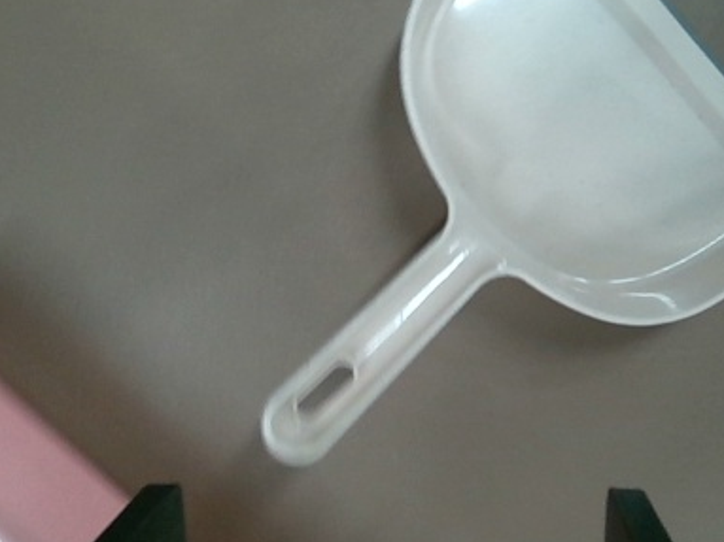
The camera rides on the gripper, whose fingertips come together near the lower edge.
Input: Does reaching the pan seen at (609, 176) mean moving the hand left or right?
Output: right
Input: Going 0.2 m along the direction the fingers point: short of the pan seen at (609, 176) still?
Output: yes
